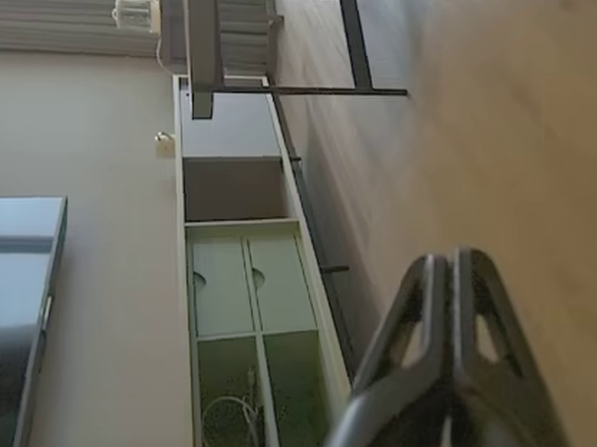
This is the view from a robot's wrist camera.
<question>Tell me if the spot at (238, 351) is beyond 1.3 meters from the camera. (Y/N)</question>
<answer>Y</answer>
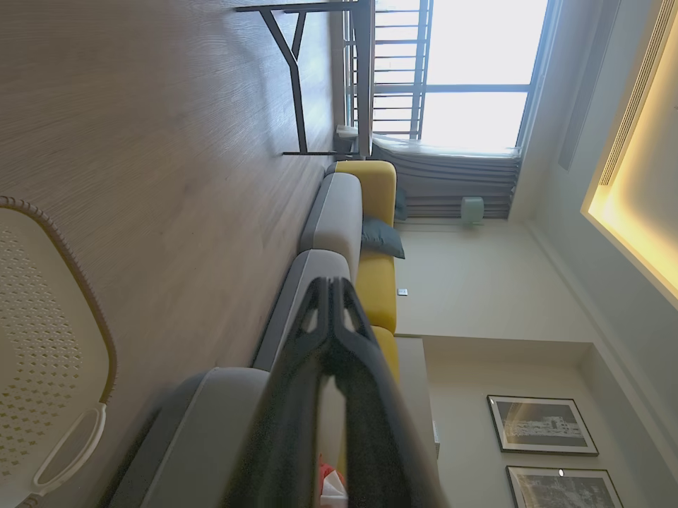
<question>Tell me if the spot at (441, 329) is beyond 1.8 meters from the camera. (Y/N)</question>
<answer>Y</answer>
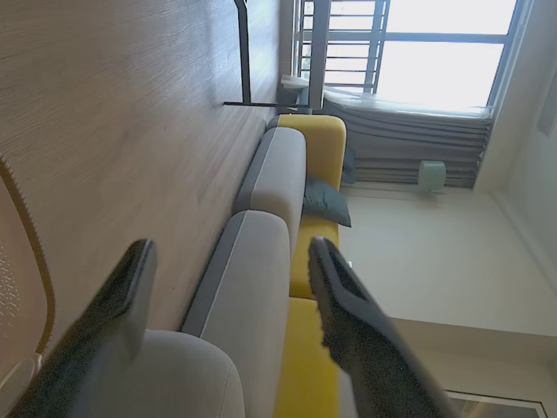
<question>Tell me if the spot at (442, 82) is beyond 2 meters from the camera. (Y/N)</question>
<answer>Y</answer>
